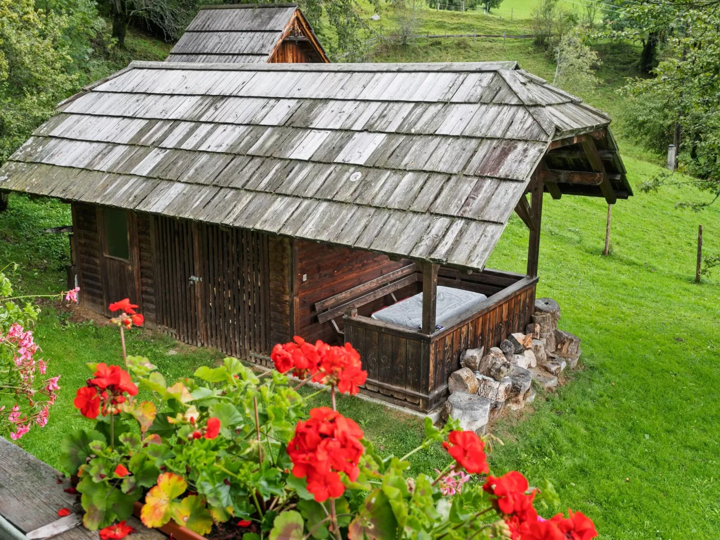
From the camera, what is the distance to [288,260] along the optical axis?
840cm

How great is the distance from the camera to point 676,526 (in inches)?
246

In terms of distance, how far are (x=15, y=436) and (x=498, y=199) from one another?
15.9ft

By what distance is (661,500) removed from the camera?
21.6ft

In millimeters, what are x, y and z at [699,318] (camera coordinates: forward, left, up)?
(13294, -6717, -964)

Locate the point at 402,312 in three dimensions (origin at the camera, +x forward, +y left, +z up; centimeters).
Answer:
(864, -55, -55)

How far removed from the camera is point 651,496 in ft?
21.8

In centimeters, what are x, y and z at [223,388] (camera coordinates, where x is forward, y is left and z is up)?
(197, 41, -35)

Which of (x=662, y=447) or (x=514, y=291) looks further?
(x=514, y=291)

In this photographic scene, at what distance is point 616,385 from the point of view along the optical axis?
921cm

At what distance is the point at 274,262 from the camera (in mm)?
8544

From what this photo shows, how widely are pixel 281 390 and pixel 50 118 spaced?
439 inches

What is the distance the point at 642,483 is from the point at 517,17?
54445mm

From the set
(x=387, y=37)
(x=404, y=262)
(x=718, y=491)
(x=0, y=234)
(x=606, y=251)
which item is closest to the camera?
(x=718, y=491)

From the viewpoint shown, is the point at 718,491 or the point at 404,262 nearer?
the point at 718,491

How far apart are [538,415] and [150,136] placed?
266 inches

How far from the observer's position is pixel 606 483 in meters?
6.80

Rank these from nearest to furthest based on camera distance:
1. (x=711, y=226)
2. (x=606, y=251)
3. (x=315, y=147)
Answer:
(x=315, y=147), (x=606, y=251), (x=711, y=226)

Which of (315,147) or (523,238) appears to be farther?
(523,238)

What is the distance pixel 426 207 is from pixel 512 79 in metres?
2.24

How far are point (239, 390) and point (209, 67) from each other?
1016cm

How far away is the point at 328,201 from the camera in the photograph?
25.1 feet

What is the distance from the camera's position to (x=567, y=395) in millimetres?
8706
